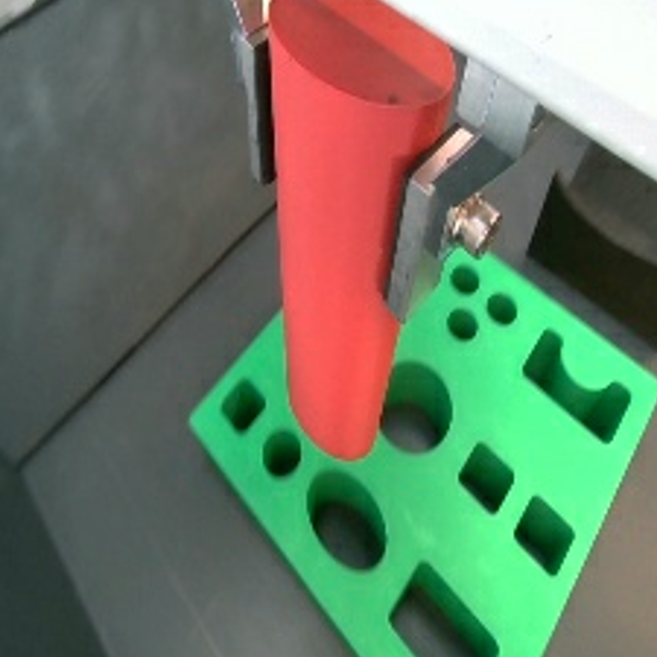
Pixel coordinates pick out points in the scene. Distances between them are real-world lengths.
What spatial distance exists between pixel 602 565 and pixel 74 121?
468 millimetres

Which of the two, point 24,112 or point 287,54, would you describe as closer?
point 287,54

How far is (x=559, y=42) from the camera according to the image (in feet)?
0.213

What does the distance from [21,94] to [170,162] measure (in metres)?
0.119

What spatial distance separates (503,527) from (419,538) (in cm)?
5.1

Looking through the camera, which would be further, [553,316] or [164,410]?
[164,410]

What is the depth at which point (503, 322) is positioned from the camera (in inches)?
14.33

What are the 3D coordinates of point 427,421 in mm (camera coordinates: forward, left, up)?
(360, -77, -54)

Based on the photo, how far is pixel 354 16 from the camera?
128mm

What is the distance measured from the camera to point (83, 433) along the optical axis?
372mm

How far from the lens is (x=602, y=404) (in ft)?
1.088

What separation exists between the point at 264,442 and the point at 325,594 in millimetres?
83

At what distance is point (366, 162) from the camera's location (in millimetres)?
117

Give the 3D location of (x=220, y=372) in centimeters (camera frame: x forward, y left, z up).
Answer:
(39.0, 9.3, -2.8)

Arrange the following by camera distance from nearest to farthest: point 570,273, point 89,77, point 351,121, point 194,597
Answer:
1. point 351,121
2. point 194,597
3. point 89,77
4. point 570,273

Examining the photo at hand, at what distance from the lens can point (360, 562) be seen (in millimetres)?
321

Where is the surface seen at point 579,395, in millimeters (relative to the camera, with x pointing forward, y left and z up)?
(320, -172, -34)

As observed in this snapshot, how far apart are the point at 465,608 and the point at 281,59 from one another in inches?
9.63

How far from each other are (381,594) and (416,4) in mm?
245

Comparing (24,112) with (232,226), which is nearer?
(24,112)

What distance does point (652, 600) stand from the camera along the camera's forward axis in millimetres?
304

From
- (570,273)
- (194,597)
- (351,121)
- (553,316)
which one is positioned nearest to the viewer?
(351,121)

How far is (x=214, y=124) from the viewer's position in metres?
0.424
